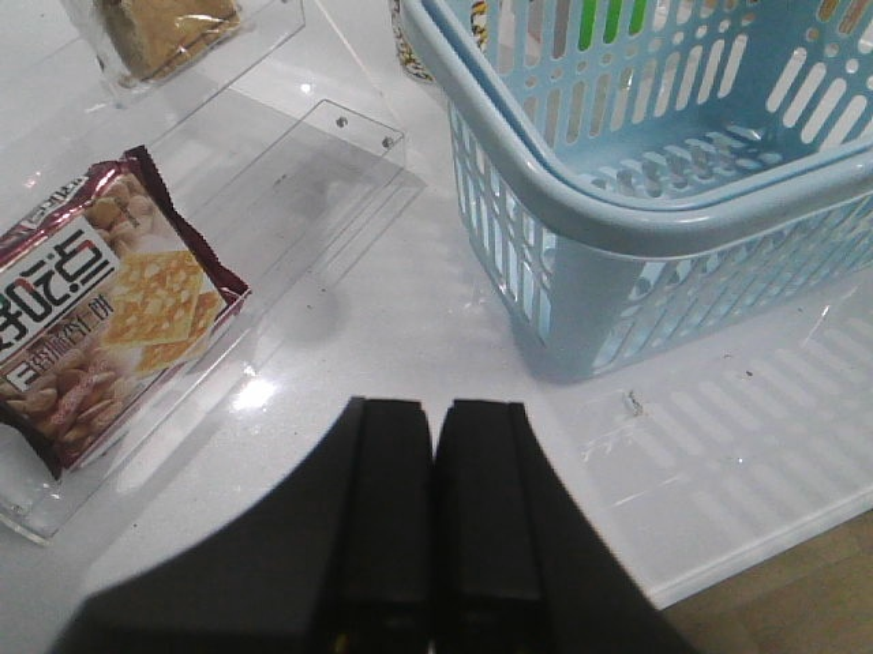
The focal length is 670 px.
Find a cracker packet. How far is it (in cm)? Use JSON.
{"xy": [116, 293], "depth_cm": 35.6}
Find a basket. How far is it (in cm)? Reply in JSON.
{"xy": [664, 157], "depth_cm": 51.7}
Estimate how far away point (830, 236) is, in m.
0.363
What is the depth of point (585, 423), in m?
0.399
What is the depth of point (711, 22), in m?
0.464
